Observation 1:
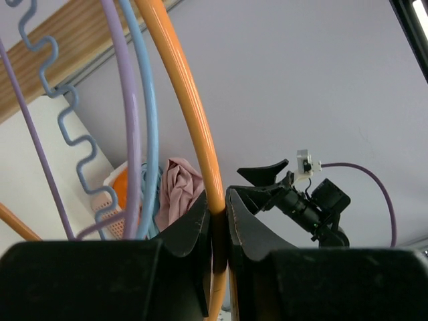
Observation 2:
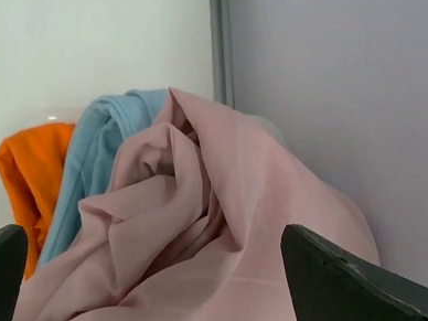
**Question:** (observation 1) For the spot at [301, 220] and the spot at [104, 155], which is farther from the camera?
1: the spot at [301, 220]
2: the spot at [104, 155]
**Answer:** 2: the spot at [104, 155]

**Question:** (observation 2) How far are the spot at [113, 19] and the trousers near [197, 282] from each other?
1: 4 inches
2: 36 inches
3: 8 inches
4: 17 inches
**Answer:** 4: 17 inches

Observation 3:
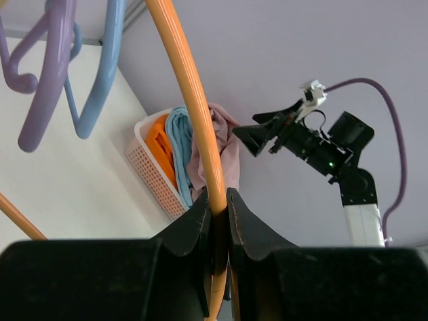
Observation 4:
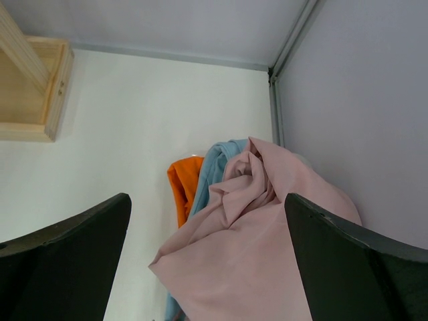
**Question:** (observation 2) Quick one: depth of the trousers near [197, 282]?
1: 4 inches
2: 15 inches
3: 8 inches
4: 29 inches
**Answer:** 3: 8 inches

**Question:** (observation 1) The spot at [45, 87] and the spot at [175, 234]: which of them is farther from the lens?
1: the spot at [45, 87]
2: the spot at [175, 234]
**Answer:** 1: the spot at [45, 87]

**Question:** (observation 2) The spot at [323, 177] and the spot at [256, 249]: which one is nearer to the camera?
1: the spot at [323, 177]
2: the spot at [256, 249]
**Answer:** 2: the spot at [256, 249]

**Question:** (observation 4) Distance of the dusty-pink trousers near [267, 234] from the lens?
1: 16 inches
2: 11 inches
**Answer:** 2: 11 inches

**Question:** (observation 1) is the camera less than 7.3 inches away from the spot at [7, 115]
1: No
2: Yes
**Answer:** 1: No

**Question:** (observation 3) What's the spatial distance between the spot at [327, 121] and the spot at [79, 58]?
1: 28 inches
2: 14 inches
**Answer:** 1: 28 inches

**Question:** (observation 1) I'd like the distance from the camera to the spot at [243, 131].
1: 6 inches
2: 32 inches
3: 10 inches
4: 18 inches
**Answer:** 2: 32 inches

